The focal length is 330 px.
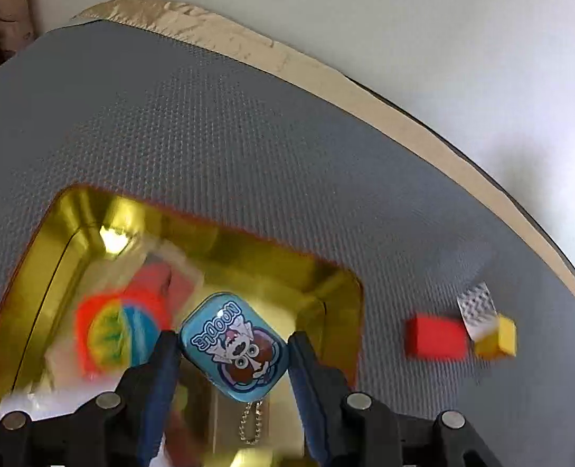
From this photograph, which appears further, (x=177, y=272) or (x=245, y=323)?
(x=177, y=272)

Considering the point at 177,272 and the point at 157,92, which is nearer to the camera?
the point at 177,272

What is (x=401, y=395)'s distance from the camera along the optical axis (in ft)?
0.706

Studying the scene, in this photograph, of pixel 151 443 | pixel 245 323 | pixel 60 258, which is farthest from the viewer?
pixel 60 258

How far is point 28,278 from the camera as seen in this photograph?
119 mm

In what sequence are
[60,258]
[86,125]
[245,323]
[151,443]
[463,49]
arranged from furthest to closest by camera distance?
[463,49] > [86,125] > [60,258] > [245,323] > [151,443]

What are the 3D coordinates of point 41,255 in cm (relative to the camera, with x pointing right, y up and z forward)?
(-12.1, -1.0, 12.8)

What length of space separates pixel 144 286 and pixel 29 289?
6.2cm

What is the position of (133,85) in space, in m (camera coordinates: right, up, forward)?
(-0.142, 0.146, 0.265)

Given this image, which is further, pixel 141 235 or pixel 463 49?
pixel 463 49

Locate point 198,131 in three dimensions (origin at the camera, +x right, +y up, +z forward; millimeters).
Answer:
(-74, 90, 265)

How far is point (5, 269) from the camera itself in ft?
0.504

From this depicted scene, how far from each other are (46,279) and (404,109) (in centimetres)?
44.6

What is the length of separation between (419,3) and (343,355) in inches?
14.63

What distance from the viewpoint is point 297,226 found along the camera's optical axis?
0.252m

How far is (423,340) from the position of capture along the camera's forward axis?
22.7 centimetres

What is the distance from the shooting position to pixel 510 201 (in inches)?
16.04

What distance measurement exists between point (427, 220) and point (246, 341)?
0.857 ft

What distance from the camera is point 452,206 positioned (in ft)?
1.106

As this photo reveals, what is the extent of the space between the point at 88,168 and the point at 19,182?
5.9 cm

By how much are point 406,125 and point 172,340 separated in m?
0.378

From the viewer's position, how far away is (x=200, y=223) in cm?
17.1

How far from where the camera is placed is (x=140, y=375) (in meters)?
0.081
